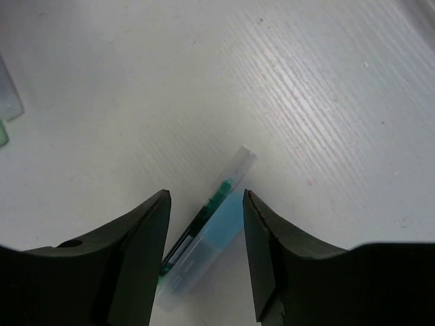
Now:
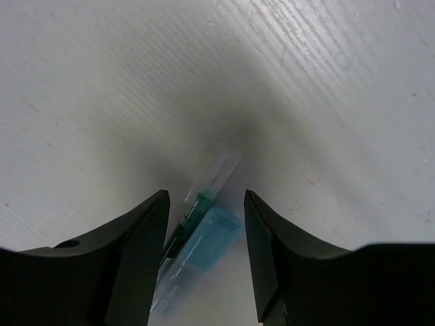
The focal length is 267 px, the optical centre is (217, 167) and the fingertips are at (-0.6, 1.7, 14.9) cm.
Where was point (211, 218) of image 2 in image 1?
[230, 201]
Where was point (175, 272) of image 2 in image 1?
[193, 246]
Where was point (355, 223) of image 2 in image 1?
[345, 222]
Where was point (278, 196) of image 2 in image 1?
[283, 193]
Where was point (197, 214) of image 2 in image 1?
[220, 196]
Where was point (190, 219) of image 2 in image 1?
[214, 201]
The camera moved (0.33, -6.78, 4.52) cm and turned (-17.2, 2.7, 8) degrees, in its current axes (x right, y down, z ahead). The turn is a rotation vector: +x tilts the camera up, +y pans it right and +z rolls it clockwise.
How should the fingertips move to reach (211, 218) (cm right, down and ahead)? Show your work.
Same point in image 1: (230, 201)
Lens distortion: small
Without the rotation = (230, 201) rotated by (17.2, -2.7, -8) degrees = (216, 119)
Disparity in y = 119 − 218 = -99 px
Pixels from centre = 119 − 167 = -48 px
Depth = (focal length × move down − pixels from centre × move ahead) ÷ disparity = (267 × (-6.78) − (-48) × 4.52) ÷ (-99) = (-1810.26 − (-216.96)) ÷ (-99) = -1593.3 ÷ (-99) = 16.1 cm
Right of the camera = (x − centre x) × depth ÷ focal length = (211 − 217) × 16.1 ÷ 267 = -0.4 cm
Down from the camera = (y − centre y) × depth ÷ focal length = (218 − 167) × 16.1 ÷ 267 = 3.1 cm
From the fingertips = (right, down, depth) − fingertips = (-0.4, 3.1, 16.1) − (-0.6, 1.7, 14.9) = (0.2, 1.4, 1.2) cm
If I closed now, would that point be between the fingertips? no
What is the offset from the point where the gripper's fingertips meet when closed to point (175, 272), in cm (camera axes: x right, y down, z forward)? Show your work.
Same point in image 1: (193, 246)
Lens distortion: small
Without the rotation = (193, 246) rotated by (17.2, -2.7, -8) degrees = (187, 167)
Disparity in y = 167 − 272 = -105 px
Pixels from centre = 167 − 167 = 0 px
Depth = (focal length × move down − pixels from centre × move ahead) ÷ disparity = (267 × (-6.78) − 0 × 4.52) ÷ (-105) = (-1810.26 − 0) ÷ (-105) = -1810.26 ÷ (-105) = 17.2 cm
Right of the camera = (x − centre x) × depth ÷ focal length = (175 − 217) × 17.2 ÷ 267 = -2.7 cm
Down from the camera = (y − centre y) × depth ÷ focal length = (272 − 167) × 17.2 ÷ 267 = 6.8 cm
From the fingertips = (right, down, depth) − fingertips = (-2.7, 6.8, 17.2) − (-0.6, 1.7, 14.9) = (-2.1, 5.1, 2.3) cm
If I closed now, would that point be between the fingertips? no
